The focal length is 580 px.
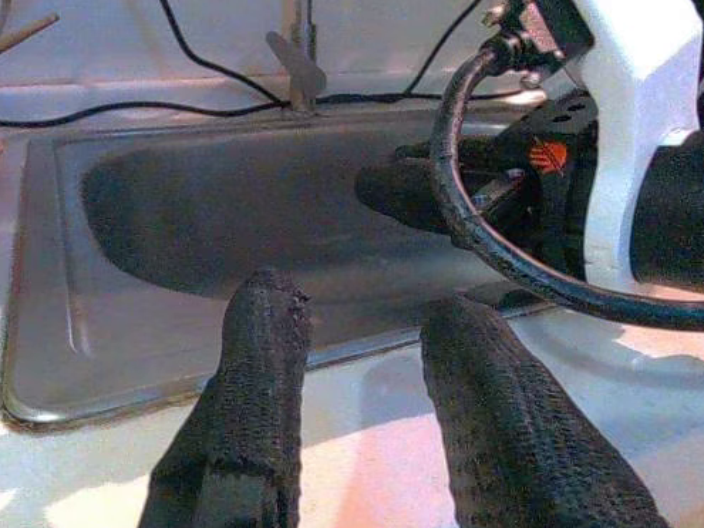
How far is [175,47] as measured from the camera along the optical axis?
1.887 ft

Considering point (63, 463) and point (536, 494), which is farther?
point (63, 463)

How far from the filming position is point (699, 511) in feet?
0.564

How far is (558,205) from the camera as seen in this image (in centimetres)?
18.6

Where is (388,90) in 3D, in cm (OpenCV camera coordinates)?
(4.3, -20.6, 70.4)

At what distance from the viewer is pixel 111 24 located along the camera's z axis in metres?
0.537

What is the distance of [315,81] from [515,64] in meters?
0.432

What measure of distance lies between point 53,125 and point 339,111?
28.8 centimetres

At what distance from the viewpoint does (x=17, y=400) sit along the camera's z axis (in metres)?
0.158

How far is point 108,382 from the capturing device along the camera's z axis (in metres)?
0.170

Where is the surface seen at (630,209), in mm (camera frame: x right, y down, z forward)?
(81, -15, 173)

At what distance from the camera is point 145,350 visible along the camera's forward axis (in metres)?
0.189

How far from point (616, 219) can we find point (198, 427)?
146mm

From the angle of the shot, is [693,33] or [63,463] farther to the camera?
[693,33]

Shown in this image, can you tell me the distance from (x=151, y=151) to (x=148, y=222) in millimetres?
62

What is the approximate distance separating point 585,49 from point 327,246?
1.550ft

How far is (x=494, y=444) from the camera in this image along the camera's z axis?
0.069 m

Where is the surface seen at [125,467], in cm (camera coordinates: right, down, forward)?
(-5.9, 5.3, 14.3)

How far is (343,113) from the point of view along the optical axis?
630mm

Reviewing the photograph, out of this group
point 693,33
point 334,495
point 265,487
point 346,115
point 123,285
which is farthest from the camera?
point 346,115

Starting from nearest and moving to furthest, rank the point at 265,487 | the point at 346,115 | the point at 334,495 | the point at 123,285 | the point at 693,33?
the point at 265,487 < the point at 334,495 < the point at 693,33 < the point at 123,285 < the point at 346,115
